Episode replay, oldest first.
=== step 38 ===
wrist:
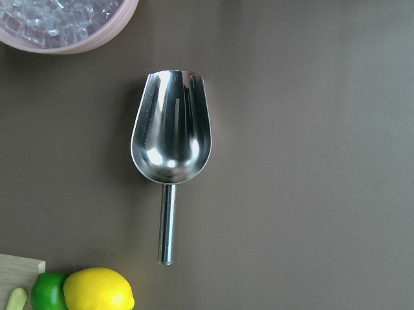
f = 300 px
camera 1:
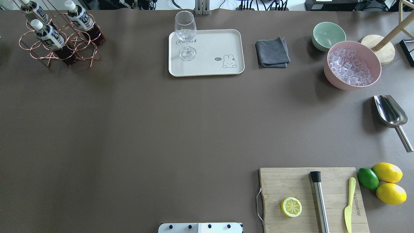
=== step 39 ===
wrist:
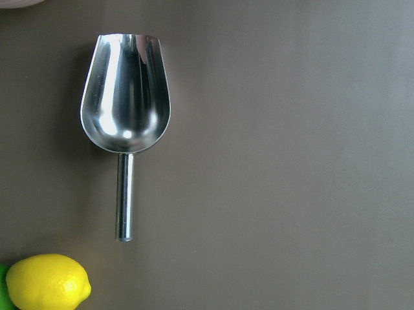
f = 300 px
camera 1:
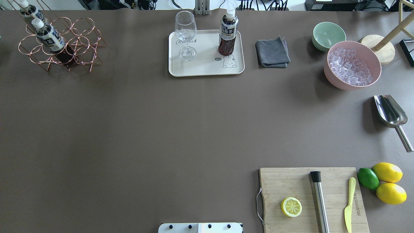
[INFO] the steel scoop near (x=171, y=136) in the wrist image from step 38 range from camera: 38.1 centimetres
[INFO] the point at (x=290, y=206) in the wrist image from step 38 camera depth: 39.4 centimetres
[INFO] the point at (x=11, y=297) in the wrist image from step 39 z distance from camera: 32.4 centimetres
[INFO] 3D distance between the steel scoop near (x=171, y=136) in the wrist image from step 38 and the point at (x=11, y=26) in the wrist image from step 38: 21.4 centimetres
